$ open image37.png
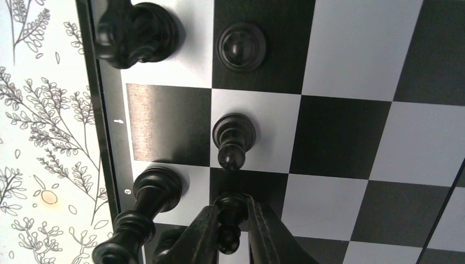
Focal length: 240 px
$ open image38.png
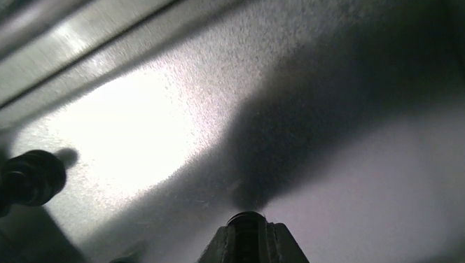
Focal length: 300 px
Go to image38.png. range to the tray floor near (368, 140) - 4.0 inches.
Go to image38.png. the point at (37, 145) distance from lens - 4.4 inches.
